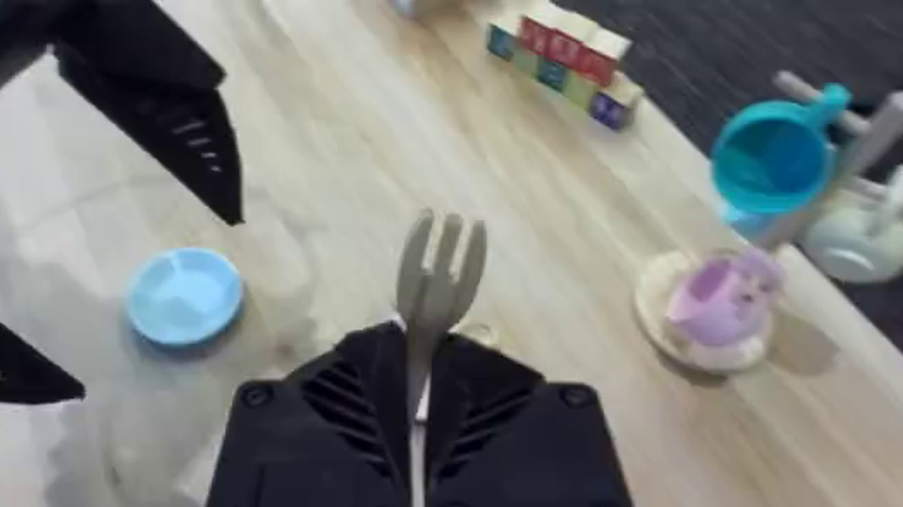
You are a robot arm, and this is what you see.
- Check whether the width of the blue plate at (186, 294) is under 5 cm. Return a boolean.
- false
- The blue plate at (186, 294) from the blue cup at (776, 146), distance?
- 384 mm
